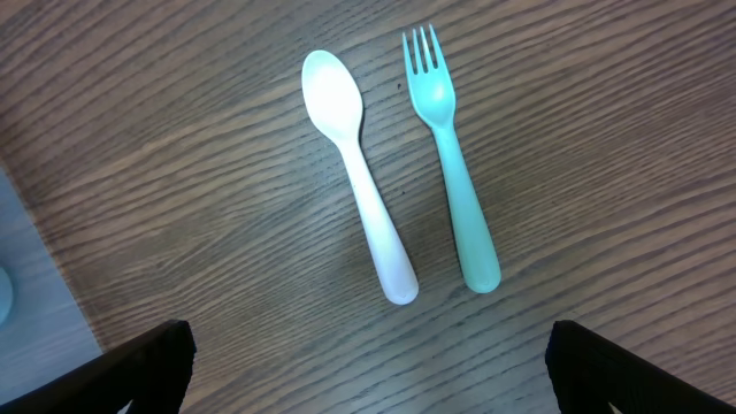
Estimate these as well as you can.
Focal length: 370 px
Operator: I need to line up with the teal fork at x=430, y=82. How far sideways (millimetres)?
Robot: 37 mm to the right
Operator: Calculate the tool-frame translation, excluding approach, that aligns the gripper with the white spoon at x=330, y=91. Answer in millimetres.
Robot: 21 mm to the left / 41 mm up
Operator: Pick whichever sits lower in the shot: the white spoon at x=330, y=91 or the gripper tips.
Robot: the gripper tips
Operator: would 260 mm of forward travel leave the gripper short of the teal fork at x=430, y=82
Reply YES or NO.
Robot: NO
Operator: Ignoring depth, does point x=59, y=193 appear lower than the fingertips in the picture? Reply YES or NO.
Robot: NO
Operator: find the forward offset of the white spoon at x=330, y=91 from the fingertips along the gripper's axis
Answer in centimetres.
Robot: 15.4 cm
